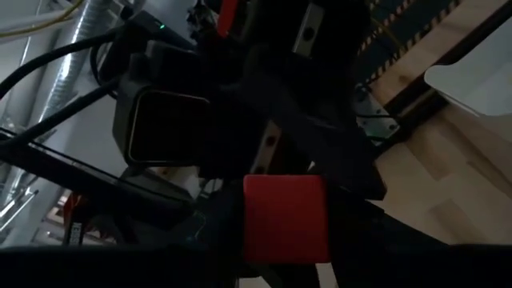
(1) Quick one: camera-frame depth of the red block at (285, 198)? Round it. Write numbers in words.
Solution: Nine centimetres.
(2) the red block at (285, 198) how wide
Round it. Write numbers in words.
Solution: Three centimetres.
